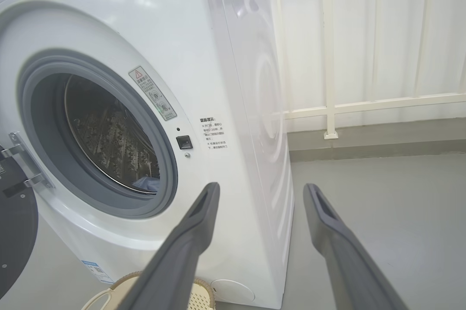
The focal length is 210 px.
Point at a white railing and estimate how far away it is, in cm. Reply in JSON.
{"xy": [340, 108], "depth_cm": 99.3}
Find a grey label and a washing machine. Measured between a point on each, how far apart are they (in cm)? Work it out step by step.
Grey label: at (139, 75), depth: about 29.2 cm
Washing machine: at (131, 109), depth: about 31.9 cm
Difference in the image plane: about 4.9 cm
Depth difference = 31.9 - 29.2 = 2.7 cm
Total distance = sqrt(difference in the image plane^2 + depth difference^2) = sqrt(4.9^2 + 2.7^2) = 5.6 cm
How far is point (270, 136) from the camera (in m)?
0.461
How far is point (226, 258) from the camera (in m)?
0.417
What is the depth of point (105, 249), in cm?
51.7
